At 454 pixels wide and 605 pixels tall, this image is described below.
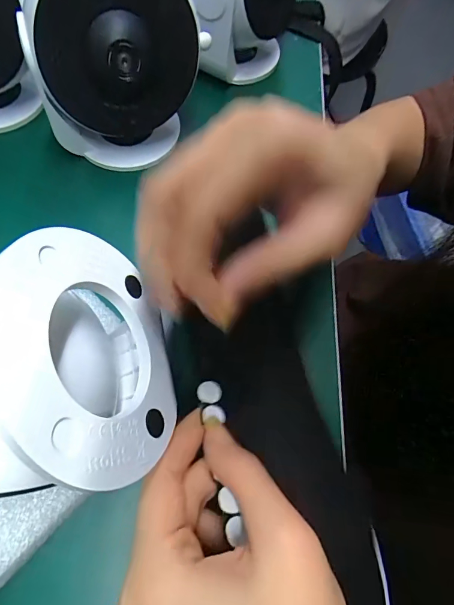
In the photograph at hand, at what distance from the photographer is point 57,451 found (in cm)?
9.4

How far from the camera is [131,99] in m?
0.235

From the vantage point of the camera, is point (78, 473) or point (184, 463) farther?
point (184, 463)

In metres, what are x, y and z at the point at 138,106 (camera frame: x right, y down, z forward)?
(-0.060, -0.130, 0.241)

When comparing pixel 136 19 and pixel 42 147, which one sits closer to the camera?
pixel 136 19

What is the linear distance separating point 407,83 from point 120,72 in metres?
1.087

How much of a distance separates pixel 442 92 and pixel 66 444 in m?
0.325

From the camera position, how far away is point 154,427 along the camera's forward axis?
13.2 centimetres

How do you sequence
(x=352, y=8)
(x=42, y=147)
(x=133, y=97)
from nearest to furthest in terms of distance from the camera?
(x=133, y=97) → (x=42, y=147) → (x=352, y=8)

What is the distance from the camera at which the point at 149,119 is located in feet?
0.828

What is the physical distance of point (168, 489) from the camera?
0.125 meters

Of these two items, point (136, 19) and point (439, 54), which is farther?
point (439, 54)

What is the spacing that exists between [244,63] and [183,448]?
330 millimetres

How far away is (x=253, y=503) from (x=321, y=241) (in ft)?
0.304

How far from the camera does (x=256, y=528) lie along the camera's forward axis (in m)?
0.119

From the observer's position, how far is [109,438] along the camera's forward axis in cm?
11.1

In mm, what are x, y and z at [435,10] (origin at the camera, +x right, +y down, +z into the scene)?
(456, -649, 871)

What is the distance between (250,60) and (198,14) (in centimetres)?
7.9

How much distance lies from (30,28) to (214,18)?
0.137 metres

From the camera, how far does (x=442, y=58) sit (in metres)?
1.039

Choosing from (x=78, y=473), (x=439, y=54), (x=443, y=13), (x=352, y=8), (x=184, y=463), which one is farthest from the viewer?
(x=439, y=54)

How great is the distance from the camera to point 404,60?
37.73 inches

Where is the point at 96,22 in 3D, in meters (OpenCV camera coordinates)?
(-0.074, -0.155, 0.199)
